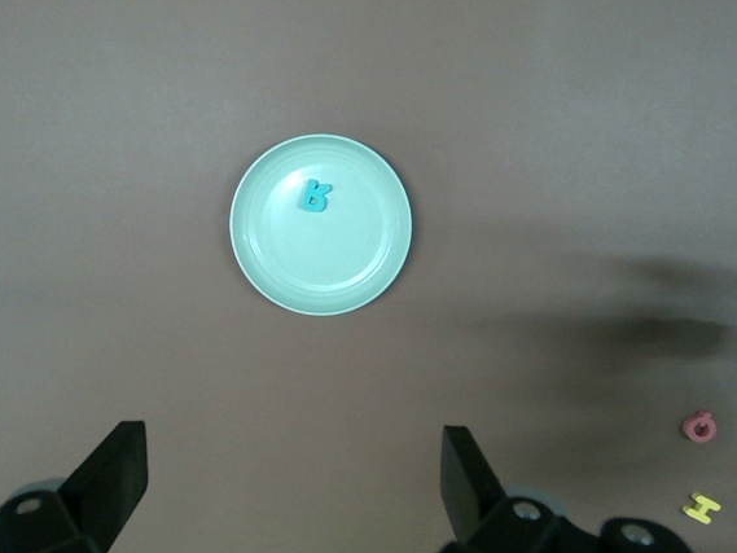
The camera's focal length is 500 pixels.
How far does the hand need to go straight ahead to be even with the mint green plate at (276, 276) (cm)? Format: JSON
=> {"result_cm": 41.6}
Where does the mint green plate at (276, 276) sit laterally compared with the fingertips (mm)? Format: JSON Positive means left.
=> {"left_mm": 48}
